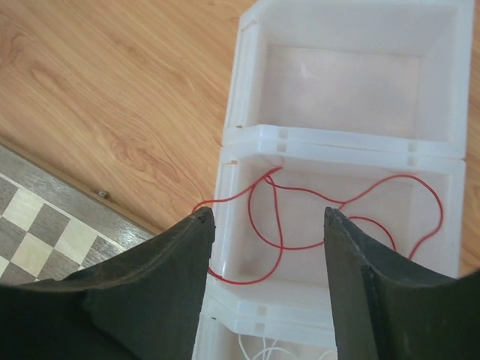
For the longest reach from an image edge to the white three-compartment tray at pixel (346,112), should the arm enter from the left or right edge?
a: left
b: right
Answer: a
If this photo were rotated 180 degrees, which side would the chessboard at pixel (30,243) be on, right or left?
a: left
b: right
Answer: b
